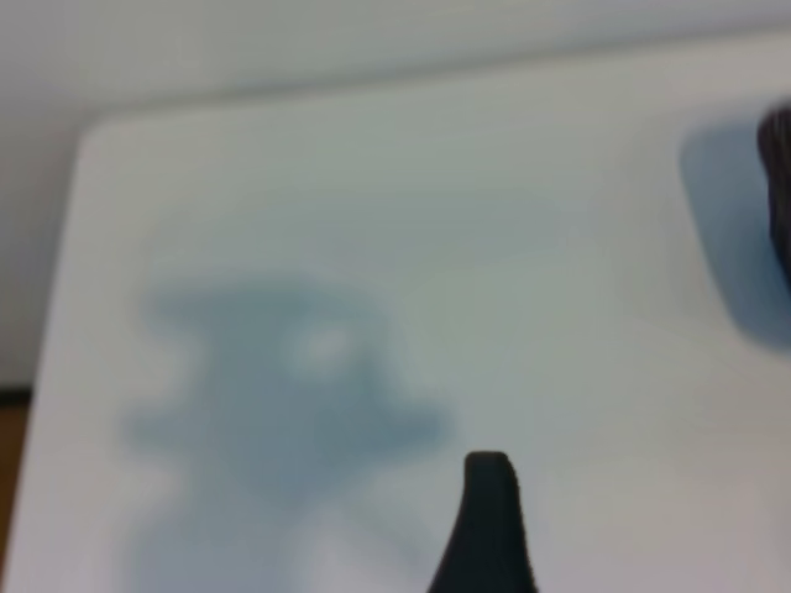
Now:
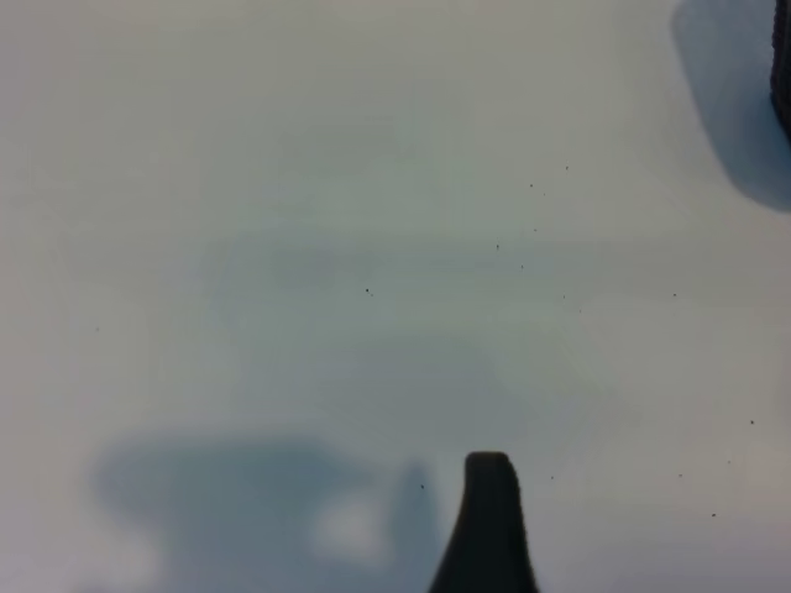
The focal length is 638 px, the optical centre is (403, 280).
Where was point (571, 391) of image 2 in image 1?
out of view
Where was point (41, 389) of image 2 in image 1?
out of view
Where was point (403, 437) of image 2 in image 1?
out of view
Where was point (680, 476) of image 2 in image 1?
out of view
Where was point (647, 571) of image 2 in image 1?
out of view
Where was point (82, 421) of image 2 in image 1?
out of view
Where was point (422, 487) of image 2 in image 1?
out of view
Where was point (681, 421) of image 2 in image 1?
out of view
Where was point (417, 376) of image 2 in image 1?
out of view
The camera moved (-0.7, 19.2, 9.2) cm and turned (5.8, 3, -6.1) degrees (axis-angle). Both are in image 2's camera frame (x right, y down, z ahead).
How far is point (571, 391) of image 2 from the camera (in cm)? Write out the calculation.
In image 1: out of view, so can't triangulate
Estimated depth ≈ 25.4 cm
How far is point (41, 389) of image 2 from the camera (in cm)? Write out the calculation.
In image 1: out of view, so can't triangulate
Estimated depth ≈ 25.3 cm
